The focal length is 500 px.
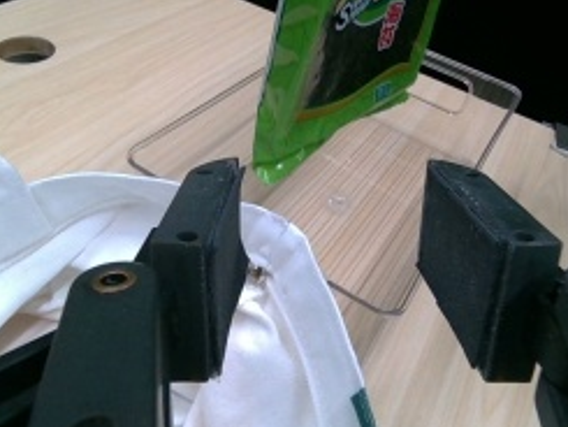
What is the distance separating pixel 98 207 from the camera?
0.695ft

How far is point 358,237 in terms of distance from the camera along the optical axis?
35.0cm

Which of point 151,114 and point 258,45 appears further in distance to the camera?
point 258,45

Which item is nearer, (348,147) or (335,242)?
(335,242)

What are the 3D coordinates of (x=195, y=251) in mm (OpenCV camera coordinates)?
(-14, 6, 80)

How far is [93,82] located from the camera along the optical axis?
429 mm

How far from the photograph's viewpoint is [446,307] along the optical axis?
103mm

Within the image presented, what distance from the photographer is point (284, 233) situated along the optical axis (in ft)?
0.671

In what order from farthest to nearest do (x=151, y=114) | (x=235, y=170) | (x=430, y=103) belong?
1. (x=430, y=103)
2. (x=151, y=114)
3. (x=235, y=170)

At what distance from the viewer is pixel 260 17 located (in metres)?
0.574

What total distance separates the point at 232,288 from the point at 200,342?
0.066 feet

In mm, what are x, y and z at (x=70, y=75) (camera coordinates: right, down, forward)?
(-183, -118, 430)

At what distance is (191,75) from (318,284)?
1.068ft

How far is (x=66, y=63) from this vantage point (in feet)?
1.444

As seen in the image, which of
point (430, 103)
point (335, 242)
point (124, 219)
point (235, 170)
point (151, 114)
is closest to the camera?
point (235, 170)

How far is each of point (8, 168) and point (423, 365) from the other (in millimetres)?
231

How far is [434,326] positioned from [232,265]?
23.6 centimetres

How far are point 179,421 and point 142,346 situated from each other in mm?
188

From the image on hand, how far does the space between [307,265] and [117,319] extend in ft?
0.437

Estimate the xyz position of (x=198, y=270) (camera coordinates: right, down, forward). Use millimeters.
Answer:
(-14, 9, 81)

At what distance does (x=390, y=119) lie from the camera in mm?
460

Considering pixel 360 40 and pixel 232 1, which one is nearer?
pixel 360 40

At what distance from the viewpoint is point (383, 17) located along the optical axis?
0.192m
